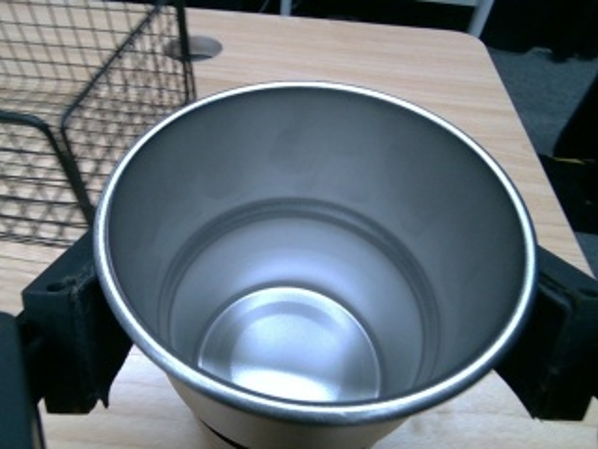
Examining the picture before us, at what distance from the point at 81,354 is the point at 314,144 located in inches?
2.60

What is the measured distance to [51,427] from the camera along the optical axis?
0.135 m

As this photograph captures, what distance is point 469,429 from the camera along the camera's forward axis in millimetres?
151

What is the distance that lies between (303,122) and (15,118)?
0.099 meters

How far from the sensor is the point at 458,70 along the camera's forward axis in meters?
0.337

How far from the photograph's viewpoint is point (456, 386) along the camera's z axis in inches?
2.08

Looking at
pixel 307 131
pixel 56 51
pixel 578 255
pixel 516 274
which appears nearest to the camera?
pixel 516 274

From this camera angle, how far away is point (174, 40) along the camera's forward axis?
0.341 meters

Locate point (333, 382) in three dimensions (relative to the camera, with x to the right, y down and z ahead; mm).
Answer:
(9, 41, 107)

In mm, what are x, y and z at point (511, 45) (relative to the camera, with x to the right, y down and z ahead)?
(937, -795, 1887)

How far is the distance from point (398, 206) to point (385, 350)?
38mm

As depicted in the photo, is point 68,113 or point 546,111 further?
point 546,111

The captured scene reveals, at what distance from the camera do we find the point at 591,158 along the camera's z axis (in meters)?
1.153

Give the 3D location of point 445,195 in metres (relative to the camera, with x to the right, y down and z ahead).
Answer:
(0.031, -0.006, 0.089)

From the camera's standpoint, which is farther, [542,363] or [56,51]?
[56,51]

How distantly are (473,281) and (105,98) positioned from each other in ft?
0.895

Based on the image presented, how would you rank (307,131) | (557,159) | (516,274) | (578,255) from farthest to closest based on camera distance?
(557,159) > (578,255) > (307,131) > (516,274)

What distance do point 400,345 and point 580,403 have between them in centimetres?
3.7

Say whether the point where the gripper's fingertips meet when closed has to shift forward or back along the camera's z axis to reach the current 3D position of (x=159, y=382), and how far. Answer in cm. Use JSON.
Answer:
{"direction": "forward", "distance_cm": 3.7}

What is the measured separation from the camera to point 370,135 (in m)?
0.094

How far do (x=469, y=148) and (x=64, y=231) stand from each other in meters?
0.188

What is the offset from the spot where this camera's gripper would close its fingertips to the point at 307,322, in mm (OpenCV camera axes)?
(4, 23, 8)

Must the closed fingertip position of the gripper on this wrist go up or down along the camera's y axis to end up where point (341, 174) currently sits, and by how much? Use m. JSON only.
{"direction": "up", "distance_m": 0.019}

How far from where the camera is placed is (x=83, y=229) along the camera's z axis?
7.68 inches

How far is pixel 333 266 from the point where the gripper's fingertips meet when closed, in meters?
0.014

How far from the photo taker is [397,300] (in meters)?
0.105

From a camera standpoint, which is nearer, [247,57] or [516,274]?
[516,274]
